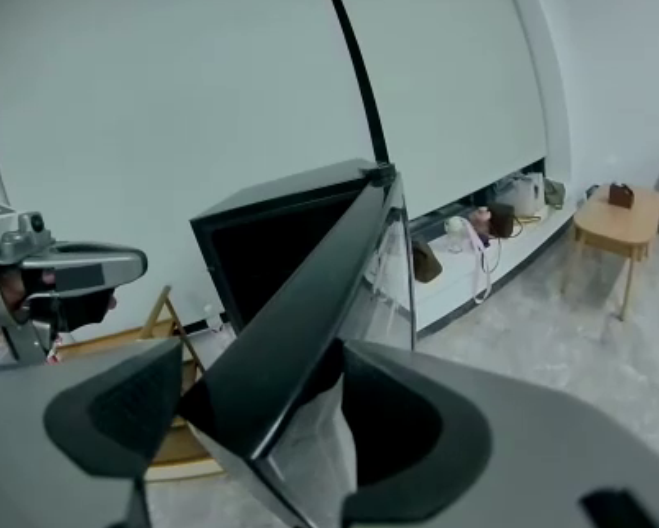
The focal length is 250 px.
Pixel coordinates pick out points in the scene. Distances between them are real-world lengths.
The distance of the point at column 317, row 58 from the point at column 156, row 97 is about seven hundred eighteen millimetres.
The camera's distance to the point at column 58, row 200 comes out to six hundred ten millimetres.
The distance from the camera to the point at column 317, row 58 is eight hundred seventy millimetres.
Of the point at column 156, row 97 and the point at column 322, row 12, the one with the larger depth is the point at column 322, row 12.
